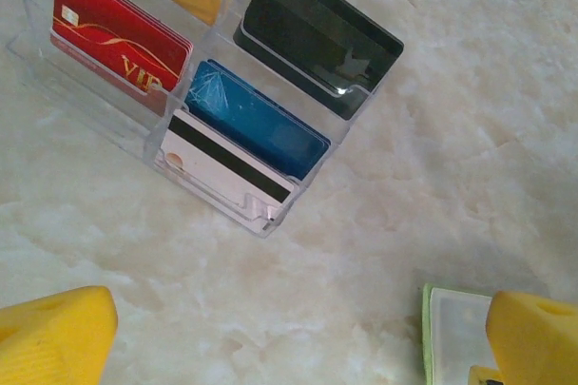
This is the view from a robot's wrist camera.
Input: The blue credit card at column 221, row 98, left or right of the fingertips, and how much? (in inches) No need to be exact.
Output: left 2in
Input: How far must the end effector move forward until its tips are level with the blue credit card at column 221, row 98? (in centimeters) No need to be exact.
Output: 15cm
